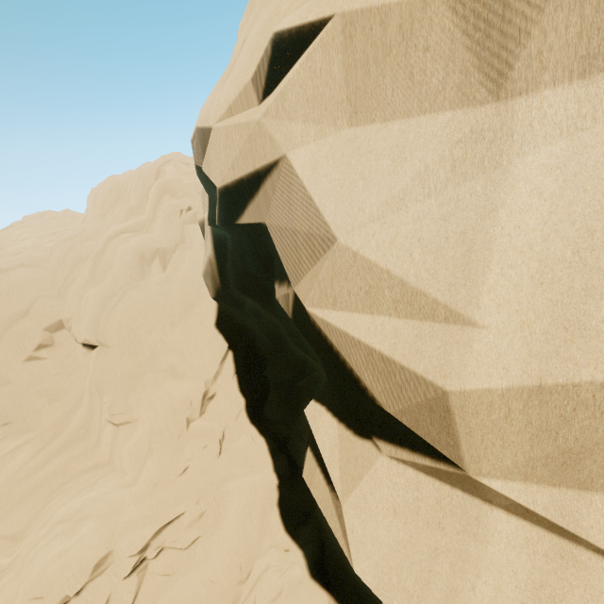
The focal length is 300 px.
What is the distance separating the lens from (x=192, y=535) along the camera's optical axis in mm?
9812

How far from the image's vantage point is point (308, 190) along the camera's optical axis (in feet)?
7.52

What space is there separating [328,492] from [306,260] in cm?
216

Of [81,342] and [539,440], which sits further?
[81,342]

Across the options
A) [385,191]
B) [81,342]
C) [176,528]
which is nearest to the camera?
[385,191]

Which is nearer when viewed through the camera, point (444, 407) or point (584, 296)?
point (584, 296)

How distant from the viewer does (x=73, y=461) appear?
34.4 feet

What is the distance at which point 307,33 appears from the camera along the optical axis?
2.16 metres

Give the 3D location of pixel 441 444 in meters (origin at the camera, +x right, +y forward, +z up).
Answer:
(0.79, 1.72, -0.81)

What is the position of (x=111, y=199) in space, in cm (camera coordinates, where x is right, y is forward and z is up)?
(-924, 1468, 498)

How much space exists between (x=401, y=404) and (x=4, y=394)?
49.8ft

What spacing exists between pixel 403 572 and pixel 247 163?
350cm

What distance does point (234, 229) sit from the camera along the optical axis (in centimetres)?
393

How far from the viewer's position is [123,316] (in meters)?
10.5

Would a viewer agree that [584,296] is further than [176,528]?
No

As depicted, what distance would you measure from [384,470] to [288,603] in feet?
31.2

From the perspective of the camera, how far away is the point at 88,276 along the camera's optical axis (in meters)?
12.0

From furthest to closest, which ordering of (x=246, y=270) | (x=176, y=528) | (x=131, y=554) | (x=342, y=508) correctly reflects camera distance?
(x=176, y=528) > (x=131, y=554) > (x=246, y=270) > (x=342, y=508)

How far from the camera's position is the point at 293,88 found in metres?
2.34

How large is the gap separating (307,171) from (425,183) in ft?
3.22

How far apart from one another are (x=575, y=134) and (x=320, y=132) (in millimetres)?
1518

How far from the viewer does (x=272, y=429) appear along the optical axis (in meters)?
12.3

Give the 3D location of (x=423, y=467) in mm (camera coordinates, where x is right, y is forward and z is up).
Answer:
(798, 1987, -1090)
